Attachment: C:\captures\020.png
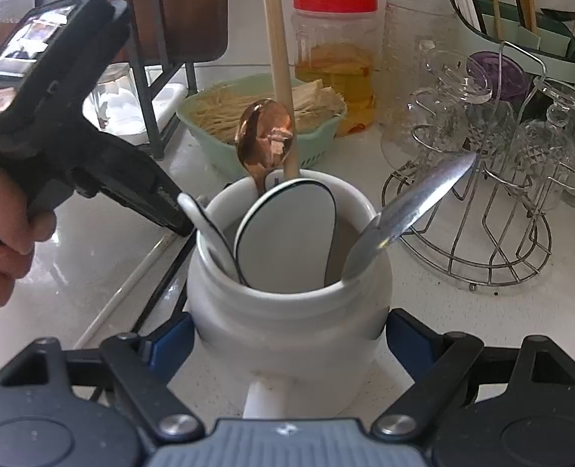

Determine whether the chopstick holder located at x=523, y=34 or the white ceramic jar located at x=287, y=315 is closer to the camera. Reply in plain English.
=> The white ceramic jar, by the look of it.
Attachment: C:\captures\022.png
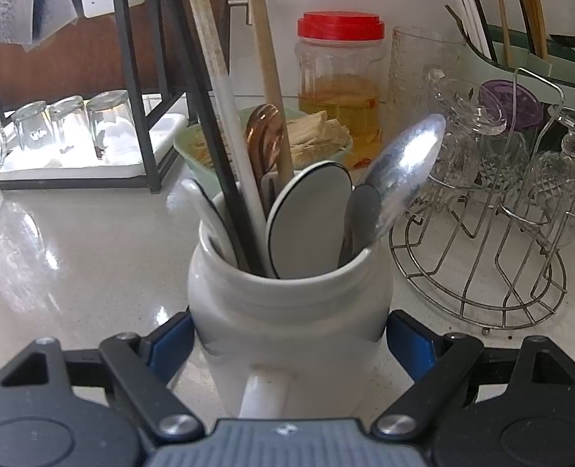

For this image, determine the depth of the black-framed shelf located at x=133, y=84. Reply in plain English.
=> Maybe 301 mm.
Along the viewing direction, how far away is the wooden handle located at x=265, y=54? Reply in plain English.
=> About 132 mm.
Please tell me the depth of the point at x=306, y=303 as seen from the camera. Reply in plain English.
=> The camera is 103 mm from the point at x=306, y=303.
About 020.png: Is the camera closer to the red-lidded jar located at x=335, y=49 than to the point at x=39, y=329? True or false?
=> false
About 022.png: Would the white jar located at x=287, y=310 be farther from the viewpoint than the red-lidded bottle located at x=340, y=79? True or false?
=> false
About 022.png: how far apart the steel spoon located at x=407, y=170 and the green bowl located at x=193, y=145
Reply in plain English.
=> approx 272 mm
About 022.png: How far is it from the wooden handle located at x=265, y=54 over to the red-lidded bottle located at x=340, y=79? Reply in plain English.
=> About 249 mm apart.
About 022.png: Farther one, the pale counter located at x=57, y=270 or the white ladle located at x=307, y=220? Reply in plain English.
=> That would be the pale counter.
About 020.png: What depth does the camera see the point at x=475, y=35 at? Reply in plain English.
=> Looks like 302 mm.
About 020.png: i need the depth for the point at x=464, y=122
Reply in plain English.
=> That's 273 mm.
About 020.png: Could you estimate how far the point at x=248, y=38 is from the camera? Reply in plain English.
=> Around 446 mm.
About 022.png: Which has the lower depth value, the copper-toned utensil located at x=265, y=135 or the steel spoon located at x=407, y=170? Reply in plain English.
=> The steel spoon, it seems.
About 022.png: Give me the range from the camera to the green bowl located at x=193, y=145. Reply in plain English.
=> The depth is 340 mm.
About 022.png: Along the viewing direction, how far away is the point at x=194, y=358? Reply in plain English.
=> Estimated at 227 mm.
